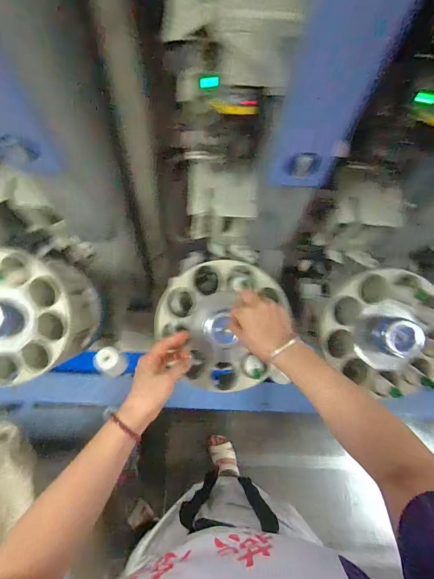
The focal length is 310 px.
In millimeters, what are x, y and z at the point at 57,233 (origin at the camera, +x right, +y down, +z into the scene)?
(-388, -131, 769)

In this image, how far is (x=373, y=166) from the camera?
63.9 centimetres

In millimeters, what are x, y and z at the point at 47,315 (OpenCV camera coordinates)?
(-315, 50, 571)

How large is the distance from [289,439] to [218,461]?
0.29 meters

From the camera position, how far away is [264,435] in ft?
3.98

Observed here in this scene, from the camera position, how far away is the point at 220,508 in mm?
461

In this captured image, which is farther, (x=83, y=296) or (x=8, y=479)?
(x=83, y=296)

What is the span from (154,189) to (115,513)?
1.01m

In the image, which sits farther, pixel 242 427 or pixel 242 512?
pixel 242 427

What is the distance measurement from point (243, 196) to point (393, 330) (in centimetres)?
38.4

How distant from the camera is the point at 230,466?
1.14m

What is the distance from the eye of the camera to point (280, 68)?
1.472 feet

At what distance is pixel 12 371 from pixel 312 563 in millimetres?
576

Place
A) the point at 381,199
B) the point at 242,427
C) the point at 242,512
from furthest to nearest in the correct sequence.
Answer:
1. the point at 242,427
2. the point at 381,199
3. the point at 242,512

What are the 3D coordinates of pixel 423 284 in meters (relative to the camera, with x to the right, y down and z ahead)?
(0.383, -0.007, 0.578)

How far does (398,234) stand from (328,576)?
82.8 cm

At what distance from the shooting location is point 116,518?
3.085ft

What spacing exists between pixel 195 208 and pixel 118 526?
40.15 inches

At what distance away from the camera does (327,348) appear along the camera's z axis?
58.8 cm

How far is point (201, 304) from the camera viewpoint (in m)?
0.59

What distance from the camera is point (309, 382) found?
0.41 m

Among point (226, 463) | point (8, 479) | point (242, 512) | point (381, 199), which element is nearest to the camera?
point (242, 512)

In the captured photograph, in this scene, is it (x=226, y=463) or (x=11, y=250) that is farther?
(x=226, y=463)
